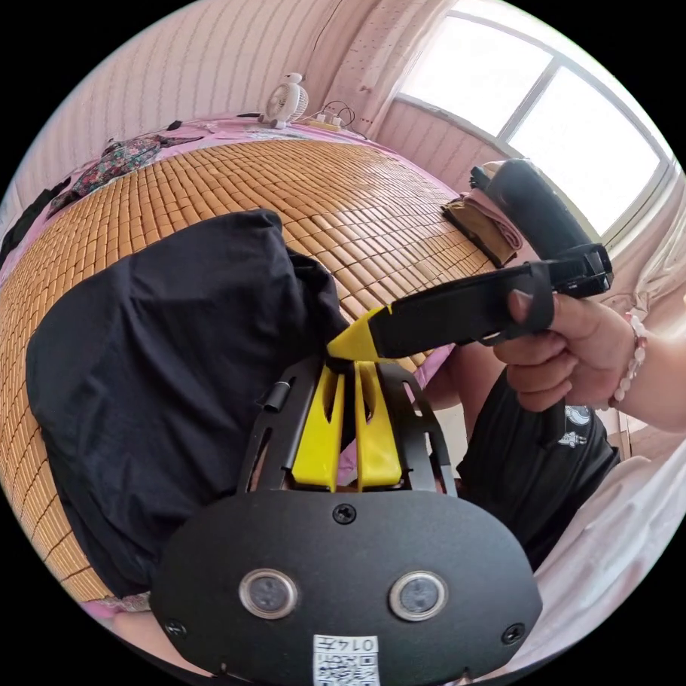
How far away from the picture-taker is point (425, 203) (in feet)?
1.59

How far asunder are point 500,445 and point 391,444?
21.3 centimetres

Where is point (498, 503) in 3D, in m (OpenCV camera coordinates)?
(0.171, 0.180, 0.153)

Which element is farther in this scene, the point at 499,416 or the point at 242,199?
the point at 242,199

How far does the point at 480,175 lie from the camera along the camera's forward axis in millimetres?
415

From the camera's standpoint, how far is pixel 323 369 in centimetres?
10.6

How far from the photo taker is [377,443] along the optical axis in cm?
7.0

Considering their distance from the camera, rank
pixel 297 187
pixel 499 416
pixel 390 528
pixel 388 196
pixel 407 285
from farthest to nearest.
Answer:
1. pixel 388 196
2. pixel 297 187
3. pixel 407 285
4. pixel 499 416
5. pixel 390 528

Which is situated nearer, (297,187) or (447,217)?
(297,187)

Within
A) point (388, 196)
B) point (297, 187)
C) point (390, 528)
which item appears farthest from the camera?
point (388, 196)

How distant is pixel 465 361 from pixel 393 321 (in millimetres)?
278

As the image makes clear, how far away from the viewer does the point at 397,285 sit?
0.26m

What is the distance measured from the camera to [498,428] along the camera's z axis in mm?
194

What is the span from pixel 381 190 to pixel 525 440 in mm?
555

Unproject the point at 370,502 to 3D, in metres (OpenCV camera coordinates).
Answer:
(0.007, 0.042, 0.046)

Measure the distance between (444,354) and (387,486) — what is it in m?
0.25

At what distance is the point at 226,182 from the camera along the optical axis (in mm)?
289

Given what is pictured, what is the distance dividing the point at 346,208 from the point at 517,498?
471 millimetres

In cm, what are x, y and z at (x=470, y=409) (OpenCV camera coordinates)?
(19.0, 9.9, 27.3)

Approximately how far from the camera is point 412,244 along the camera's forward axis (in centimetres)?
33.0

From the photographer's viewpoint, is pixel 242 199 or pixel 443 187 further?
pixel 443 187

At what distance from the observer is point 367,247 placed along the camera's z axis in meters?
0.28

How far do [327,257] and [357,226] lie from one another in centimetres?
10.6
